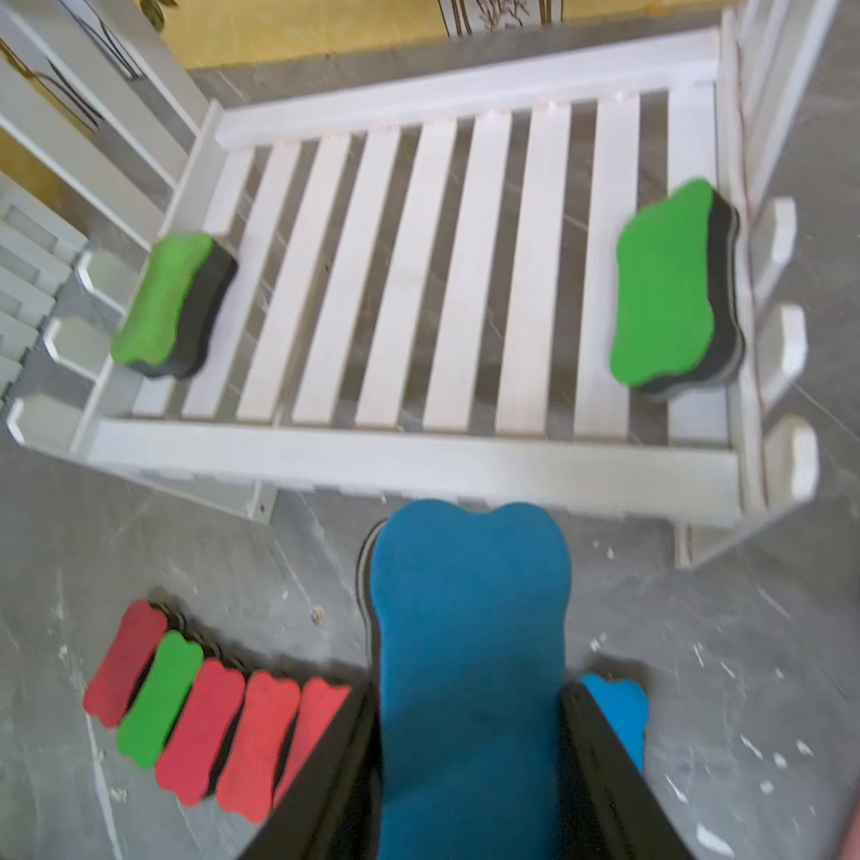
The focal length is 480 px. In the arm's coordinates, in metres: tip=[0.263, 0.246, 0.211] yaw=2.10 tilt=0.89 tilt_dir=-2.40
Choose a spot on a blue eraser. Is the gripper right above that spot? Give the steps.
Blue eraser: pixel (469, 671)
Spot straight below the gripper: (464, 708)
Gap right in the picture ≈ 0.005 m
Gap up in the picture ≈ 0.006 m
Picture right, in the arm's axes = (cos(yaw), sin(yaw)) = (cos(2.10), sin(2.10)) = (-0.505, 0.863)
Picture up, in the arm's axes = (-sin(yaw), cos(yaw)) = (-0.863, -0.505)
Move = gap right × picture right + gap up × picture up = 0.005 × (-0.505, 0.863) + 0.006 × (-0.863, -0.505) = (-0.008, 0.001) m
New position = tip + move = (0.263, 0.246) + (-0.008, 0.001) = (0.255, 0.247) m
Distance to move = √((-0.008)² + 0.001²) = 0.008 m
Lined up (within 0.02 m)? 0.008 < 0.02, so yes
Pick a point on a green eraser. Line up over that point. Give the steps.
Green eraser: pixel (170, 302)
Spot straight below the gripper: (464, 708)
Gap right in the picture ≈ -0.160 m
Gap up in the picture ≈ 0.155 m
Picture right, in the arm's axes = (cos(yaw), sin(yaw)) = (cos(2.10), sin(2.10)) = (-0.505, 0.863)
Picture up, in the arm's axes = (-sin(yaw), cos(yaw)) = (-0.863, -0.505)
Move = gap right × picture right + gap up × picture up = -0.160 × (-0.505, 0.863) + 0.155 × (-0.863, -0.505) = (-0.053, -0.216) m
New position = tip + move = (0.263, 0.246) + (-0.053, -0.216) = (0.210, 0.030) m
Distance to move = √((-0.053)² + (-0.216)²) = 0.222 m
Lined up before moving (within 0.02 m)? 0.222 ≥ 0.02, so no
